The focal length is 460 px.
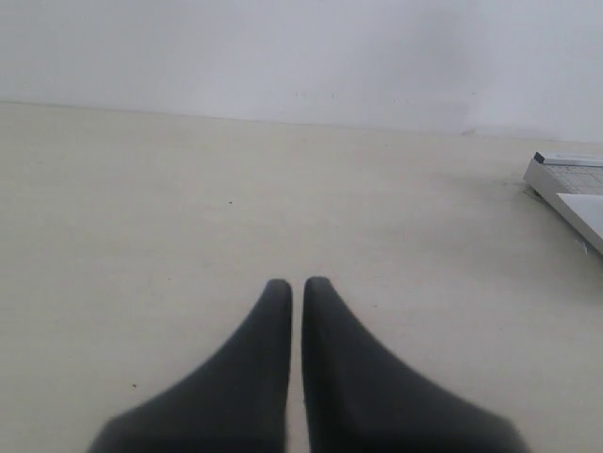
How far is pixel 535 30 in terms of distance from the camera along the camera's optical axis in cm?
63.2

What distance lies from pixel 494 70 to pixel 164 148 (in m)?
0.47

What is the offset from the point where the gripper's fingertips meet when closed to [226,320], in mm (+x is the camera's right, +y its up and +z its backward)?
(-57, -54, -230)

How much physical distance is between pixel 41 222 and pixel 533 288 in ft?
1.47

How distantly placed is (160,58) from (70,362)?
0.42m

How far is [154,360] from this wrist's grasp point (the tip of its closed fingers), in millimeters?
229

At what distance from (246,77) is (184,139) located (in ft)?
0.40

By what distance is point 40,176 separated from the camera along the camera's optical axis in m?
0.49

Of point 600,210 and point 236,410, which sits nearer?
point 236,410

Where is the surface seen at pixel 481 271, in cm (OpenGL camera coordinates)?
(17.0, -6.1, -43.5)

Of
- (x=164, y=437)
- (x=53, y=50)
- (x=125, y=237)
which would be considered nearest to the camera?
(x=164, y=437)

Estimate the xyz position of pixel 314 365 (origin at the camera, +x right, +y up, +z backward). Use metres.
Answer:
(0.003, -0.033, -0.096)

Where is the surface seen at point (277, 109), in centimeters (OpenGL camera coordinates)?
(-3.2, 13.7, -66.5)

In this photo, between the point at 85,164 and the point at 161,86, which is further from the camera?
the point at 161,86

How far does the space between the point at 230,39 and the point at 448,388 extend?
480mm

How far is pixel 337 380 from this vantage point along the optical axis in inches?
2.73

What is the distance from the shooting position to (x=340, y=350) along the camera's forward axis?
0.08 m

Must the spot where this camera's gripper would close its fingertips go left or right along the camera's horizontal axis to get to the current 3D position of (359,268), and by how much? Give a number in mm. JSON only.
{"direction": "right", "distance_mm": 52}

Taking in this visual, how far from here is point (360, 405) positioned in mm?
60

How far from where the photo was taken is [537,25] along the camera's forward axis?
0.63 metres

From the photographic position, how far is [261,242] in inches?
17.10

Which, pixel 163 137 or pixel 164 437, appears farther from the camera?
pixel 163 137

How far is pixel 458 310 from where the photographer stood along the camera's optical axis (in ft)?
1.27

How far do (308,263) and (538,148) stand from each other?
476 mm

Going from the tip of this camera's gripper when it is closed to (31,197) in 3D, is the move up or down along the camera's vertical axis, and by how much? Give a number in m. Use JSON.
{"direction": "up", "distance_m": 0.039}

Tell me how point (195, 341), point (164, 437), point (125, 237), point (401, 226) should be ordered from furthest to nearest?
point (401, 226), point (125, 237), point (195, 341), point (164, 437)

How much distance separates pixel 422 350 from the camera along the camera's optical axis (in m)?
0.35
